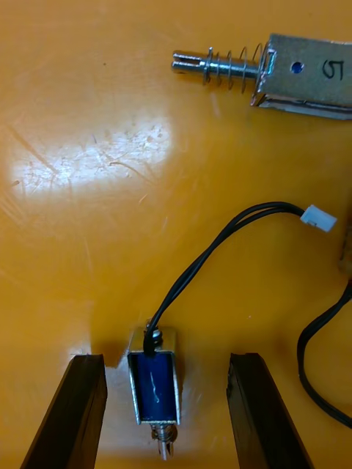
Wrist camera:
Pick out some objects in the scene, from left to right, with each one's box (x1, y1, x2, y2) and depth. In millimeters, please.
small blue solenoid: [128, 328, 180, 459], 94 mm
silver metal solenoid: [172, 34, 352, 119], 68 mm

